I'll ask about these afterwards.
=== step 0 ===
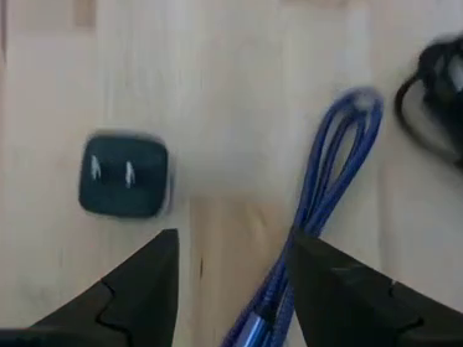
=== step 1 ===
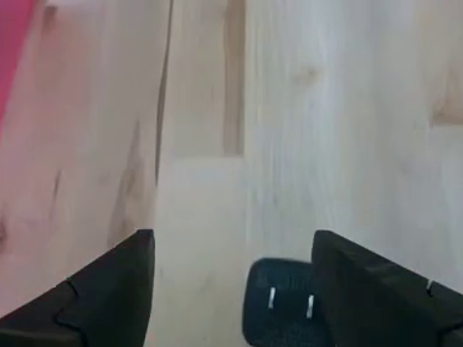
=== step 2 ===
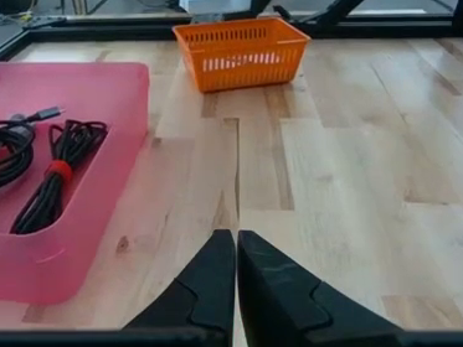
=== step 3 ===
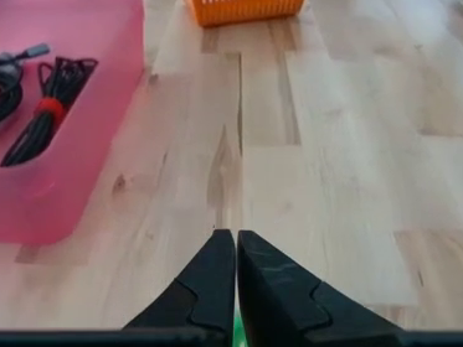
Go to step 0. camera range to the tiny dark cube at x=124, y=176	14.7 cm
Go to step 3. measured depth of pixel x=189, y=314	6.2 cm
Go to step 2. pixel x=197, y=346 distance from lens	3.4 cm
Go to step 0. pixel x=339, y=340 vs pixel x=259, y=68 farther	Pixel x=259, y=68
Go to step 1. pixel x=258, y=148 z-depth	21.8 cm
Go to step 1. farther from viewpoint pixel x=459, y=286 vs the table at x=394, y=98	The table at x=394, y=98
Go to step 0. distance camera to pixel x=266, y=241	18.9 cm
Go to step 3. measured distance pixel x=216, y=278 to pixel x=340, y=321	2.4 cm
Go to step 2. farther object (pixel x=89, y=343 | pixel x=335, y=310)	Pixel x=335, y=310
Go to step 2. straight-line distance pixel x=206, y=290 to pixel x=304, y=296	1.7 cm
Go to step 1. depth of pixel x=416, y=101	22.0 cm
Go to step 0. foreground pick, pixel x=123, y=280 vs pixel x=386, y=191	Pixel x=123, y=280
